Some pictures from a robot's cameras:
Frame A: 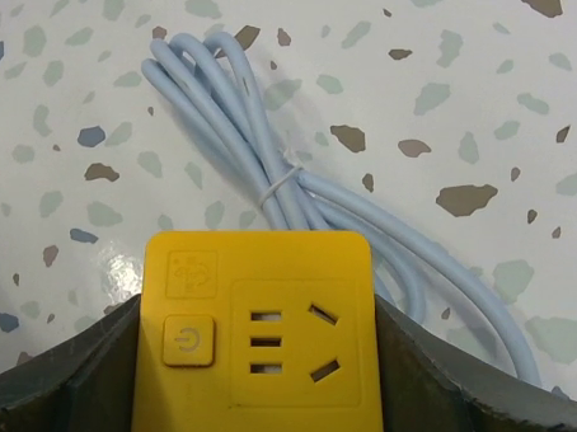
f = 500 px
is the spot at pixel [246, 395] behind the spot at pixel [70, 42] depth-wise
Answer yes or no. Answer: No.
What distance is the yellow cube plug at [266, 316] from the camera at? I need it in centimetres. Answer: 12.4cm.
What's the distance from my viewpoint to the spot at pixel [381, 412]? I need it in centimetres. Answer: 11.6cm.
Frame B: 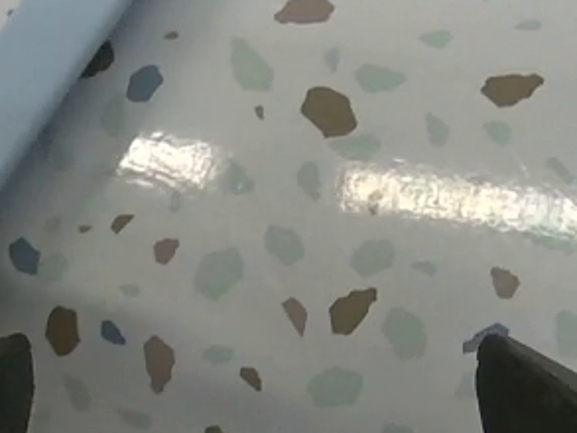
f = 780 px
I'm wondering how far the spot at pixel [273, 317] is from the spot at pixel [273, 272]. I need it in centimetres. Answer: 1.6cm.
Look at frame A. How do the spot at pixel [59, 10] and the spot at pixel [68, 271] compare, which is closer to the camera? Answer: The spot at pixel [68, 271].
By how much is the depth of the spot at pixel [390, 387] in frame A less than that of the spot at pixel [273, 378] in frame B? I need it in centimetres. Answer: 16.4cm.
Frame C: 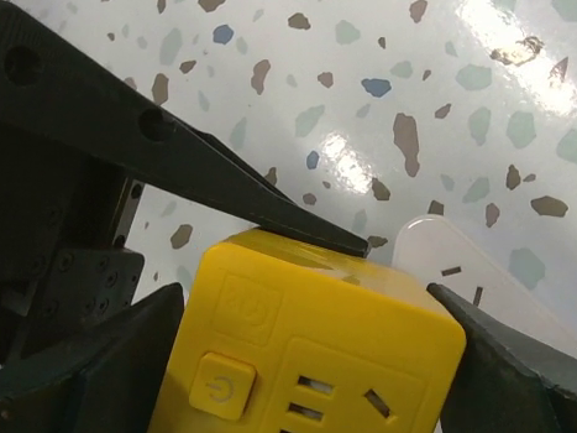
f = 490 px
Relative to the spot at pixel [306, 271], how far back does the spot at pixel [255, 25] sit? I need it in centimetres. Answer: 18.8cm.
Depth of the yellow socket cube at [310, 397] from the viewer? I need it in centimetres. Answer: 9.4cm.
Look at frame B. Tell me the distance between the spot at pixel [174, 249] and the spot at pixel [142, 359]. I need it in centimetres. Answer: 4.3cm.
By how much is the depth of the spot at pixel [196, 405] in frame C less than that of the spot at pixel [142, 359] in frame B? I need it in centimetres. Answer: 19.2cm.
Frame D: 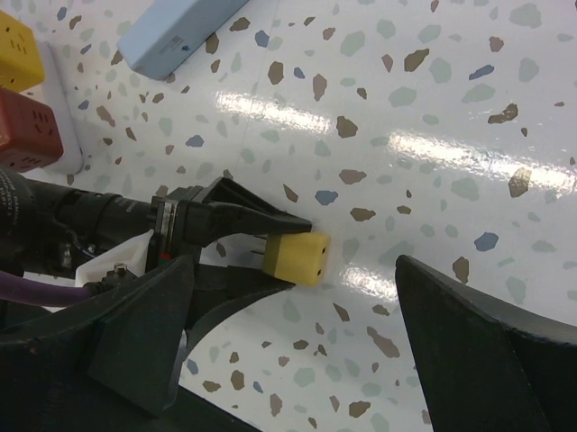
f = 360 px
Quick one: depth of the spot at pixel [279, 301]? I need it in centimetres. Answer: 30.6cm.
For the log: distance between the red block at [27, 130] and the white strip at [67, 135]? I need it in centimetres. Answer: 6.0cm.
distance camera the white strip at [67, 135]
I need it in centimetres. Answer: 36.5cm.
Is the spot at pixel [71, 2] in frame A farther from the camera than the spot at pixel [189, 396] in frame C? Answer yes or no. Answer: Yes.
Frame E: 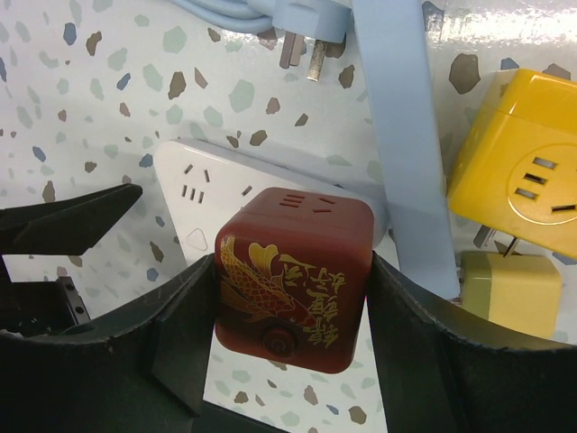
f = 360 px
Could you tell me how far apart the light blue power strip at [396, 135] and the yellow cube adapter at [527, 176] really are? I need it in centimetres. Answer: 5.4cm.
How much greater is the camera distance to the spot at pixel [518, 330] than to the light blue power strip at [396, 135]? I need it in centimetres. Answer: 2.7cm.
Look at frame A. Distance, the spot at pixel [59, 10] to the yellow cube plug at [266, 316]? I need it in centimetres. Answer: 24.9cm.
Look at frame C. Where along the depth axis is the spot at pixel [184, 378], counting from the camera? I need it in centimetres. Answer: 9.5cm.
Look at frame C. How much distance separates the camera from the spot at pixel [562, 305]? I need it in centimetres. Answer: 19.2cm.
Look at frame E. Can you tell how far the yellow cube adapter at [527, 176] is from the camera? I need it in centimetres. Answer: 13.5cm.
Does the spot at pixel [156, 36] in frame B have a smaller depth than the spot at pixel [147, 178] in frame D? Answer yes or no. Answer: Yes.
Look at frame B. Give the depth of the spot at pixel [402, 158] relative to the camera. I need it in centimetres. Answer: 27.2cm.
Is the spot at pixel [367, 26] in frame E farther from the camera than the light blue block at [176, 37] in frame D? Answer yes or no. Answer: No.
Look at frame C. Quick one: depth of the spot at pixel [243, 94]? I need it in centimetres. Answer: 28.6cm.
